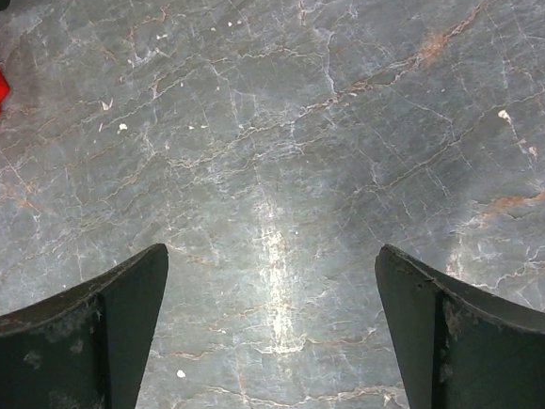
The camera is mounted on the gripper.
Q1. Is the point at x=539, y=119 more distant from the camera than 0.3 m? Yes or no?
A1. no

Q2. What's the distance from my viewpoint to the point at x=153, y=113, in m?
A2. ~0.287 m

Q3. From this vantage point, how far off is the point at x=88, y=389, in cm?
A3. ~8.6 cm

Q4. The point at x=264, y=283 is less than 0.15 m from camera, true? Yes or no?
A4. no

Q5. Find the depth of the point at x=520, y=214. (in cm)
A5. ~20.4 cm

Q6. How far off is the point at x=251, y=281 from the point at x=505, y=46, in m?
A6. ~0.213 m

